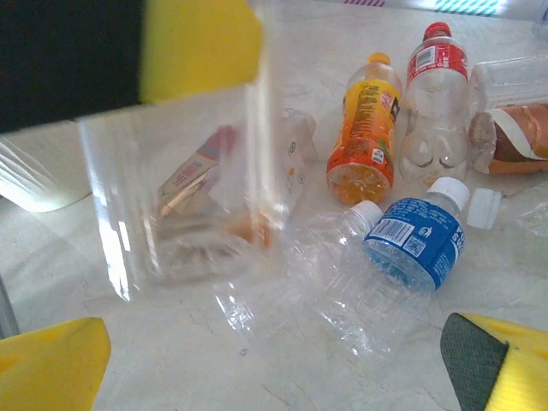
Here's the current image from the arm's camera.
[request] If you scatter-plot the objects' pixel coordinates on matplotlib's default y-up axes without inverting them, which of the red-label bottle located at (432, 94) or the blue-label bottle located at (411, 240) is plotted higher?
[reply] The blue-label bottle.
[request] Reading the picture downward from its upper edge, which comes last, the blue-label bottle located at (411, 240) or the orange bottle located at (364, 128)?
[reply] The blue-label bottle.
